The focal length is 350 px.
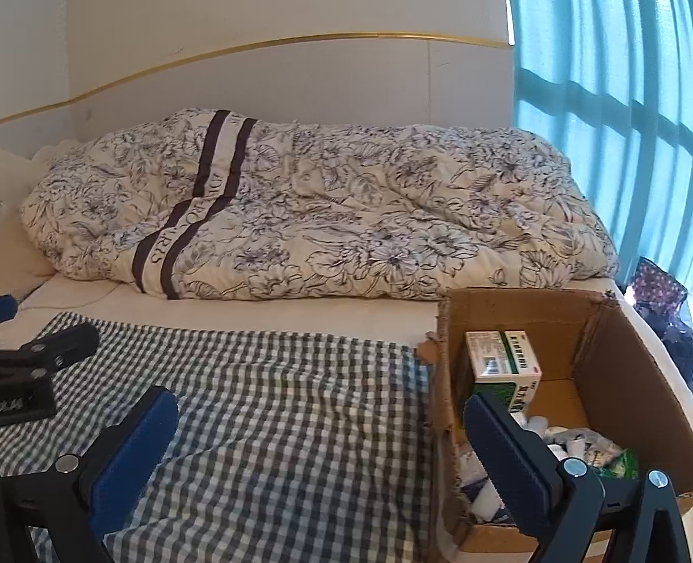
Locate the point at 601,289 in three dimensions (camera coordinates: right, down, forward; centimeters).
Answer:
(52.5, 1.3, 58.1)

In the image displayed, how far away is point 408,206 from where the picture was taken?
2.497 ft

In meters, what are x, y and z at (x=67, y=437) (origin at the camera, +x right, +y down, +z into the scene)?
(-0.383, 0.216, 0.334)

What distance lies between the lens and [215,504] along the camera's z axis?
0.29 metres

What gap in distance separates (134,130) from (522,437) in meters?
1.24

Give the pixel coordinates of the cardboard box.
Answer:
(652, 380)

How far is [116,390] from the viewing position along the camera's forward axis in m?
0.43

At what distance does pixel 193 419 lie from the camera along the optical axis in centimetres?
39.2

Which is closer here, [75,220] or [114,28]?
[75,220]

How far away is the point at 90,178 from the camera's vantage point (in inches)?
30.75

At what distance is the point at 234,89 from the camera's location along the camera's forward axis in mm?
1161

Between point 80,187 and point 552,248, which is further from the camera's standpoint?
point 80,187

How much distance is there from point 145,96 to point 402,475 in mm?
1618

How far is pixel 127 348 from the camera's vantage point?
0.51 meters

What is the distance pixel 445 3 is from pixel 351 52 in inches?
16.07

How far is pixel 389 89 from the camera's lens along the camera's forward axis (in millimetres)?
1121

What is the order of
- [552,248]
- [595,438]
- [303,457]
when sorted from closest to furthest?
[595,438], [303,457], [552,248]

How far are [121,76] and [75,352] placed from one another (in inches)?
65.14
